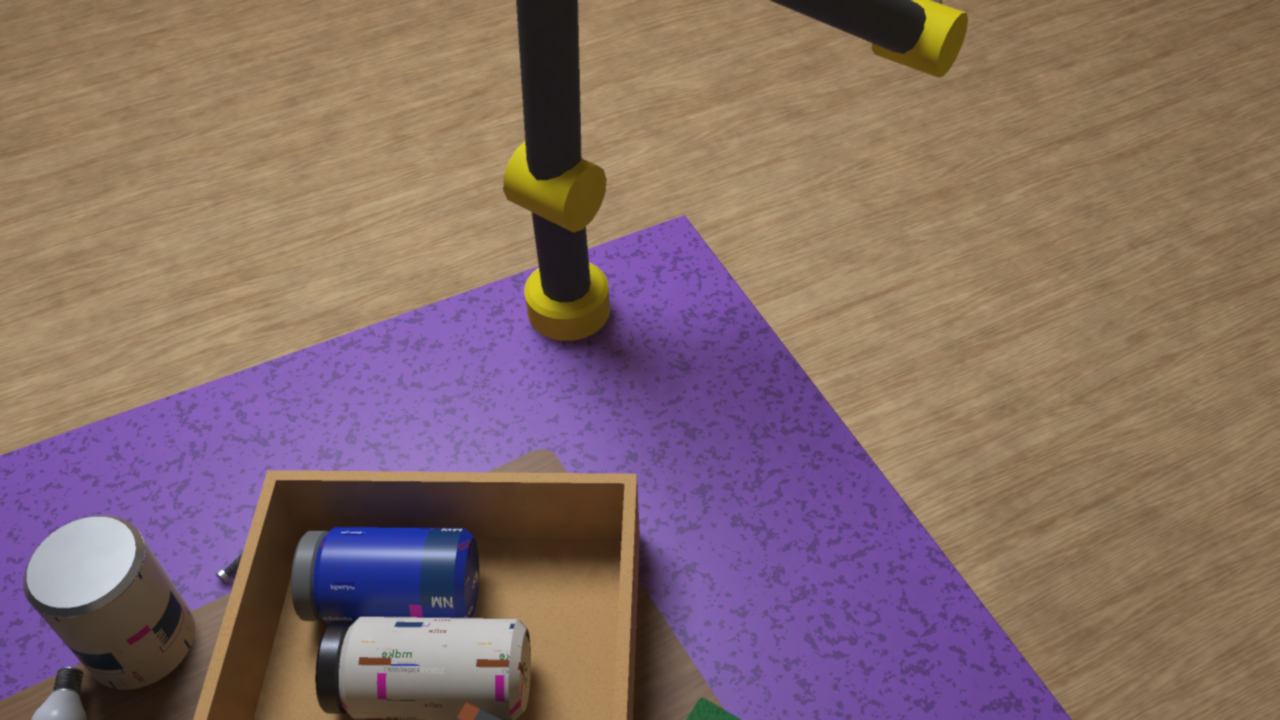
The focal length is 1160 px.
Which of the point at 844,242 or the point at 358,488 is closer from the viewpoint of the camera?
the point at 358,488

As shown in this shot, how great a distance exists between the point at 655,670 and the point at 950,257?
4.478ft

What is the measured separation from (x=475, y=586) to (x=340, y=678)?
0.384 feet

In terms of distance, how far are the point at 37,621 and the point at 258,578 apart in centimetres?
18.5

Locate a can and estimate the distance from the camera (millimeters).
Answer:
[110, 601], 712 millimeters

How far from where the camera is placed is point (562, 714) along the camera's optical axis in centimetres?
76.4

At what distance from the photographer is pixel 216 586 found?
0.839 m

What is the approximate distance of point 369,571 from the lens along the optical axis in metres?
0.766

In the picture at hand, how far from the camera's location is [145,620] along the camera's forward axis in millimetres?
746

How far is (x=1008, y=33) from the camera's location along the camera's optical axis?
2.415m

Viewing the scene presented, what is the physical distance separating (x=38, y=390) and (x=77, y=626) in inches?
50.93

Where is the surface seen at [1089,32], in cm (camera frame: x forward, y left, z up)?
(240.9, -93.7, 68.3)

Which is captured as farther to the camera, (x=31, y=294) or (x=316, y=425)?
(x=31, y=294)

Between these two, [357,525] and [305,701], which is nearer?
[305,701]

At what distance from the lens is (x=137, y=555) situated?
0.730 m

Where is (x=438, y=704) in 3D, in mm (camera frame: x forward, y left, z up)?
(725, 126, -216)

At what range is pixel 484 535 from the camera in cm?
85.3

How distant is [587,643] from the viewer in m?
0.797
